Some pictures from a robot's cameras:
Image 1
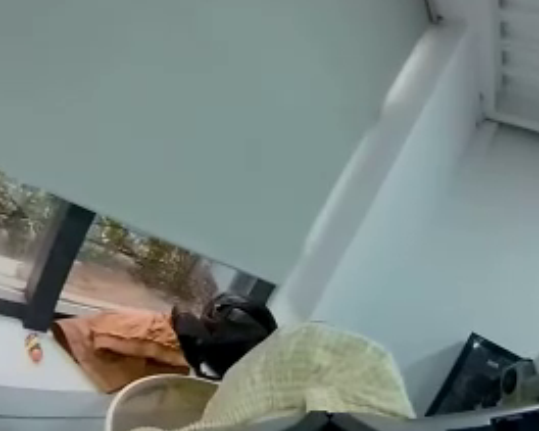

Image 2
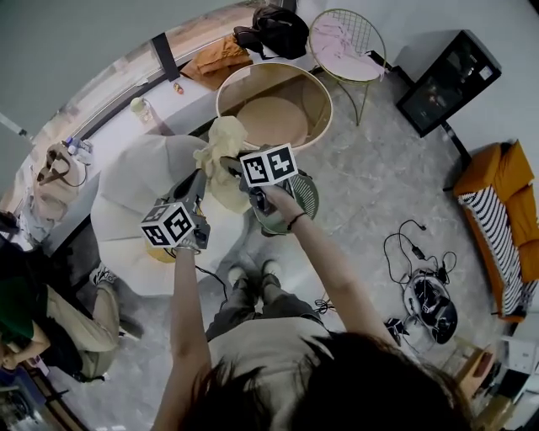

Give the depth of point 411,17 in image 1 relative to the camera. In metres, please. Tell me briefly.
Roughly 1.47 m from the viewpoint.
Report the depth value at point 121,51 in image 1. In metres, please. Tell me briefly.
Maybe 0.73 m.
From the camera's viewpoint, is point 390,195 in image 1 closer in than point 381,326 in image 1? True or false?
true
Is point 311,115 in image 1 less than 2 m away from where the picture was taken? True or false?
true
